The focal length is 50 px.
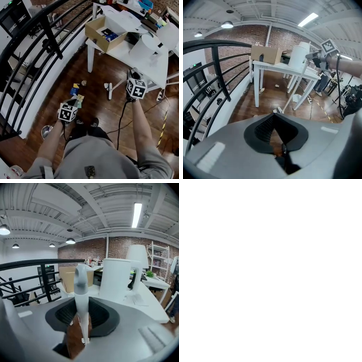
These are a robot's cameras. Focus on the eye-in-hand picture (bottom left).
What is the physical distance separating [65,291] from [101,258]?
3.113 metres

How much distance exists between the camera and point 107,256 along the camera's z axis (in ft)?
9.600

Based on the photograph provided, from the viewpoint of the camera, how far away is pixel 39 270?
3.961 metres

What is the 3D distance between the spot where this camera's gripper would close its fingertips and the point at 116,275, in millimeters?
175

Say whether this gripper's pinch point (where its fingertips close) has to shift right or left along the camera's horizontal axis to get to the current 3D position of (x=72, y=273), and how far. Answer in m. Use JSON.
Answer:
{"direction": "left", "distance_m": 0.083}

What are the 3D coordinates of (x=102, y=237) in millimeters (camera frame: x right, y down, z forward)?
(794, -2107, 2855)

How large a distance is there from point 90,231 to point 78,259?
3.177m

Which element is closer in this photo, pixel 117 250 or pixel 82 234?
pixel 117 250

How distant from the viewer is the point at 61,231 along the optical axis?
2.754m

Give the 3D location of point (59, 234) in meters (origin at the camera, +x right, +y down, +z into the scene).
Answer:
(-2.305, -3.040, 3.284)

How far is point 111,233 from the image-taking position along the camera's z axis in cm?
249.6

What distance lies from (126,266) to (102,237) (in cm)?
339.4

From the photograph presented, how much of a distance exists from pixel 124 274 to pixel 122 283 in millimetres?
43

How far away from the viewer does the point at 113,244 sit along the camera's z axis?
2.641m

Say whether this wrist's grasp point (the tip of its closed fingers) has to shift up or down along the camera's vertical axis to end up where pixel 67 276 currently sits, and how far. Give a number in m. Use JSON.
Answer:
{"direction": "up", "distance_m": 0.027}

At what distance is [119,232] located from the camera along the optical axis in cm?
230.3

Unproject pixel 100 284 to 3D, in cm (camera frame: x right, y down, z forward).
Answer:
(9.2, 9.8, 43.4)

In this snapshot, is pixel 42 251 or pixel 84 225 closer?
pixel 84 225

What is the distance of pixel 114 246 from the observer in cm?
263.4

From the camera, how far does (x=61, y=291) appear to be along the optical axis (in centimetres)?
44.3

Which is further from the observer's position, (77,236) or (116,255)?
(77,236)

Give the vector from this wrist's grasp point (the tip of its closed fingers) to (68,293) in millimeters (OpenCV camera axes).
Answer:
(-116, 89, 217)

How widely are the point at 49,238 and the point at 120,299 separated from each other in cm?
612.6

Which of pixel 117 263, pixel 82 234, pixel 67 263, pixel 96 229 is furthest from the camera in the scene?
pixel 67 263

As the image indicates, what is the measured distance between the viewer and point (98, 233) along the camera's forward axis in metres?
2.823

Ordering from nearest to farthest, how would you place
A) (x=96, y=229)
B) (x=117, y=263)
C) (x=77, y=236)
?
1. (x=117, y=263)
2. (x=96, y=229)
3. (x=77, y=236)

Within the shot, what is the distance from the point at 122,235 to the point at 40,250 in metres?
6.614
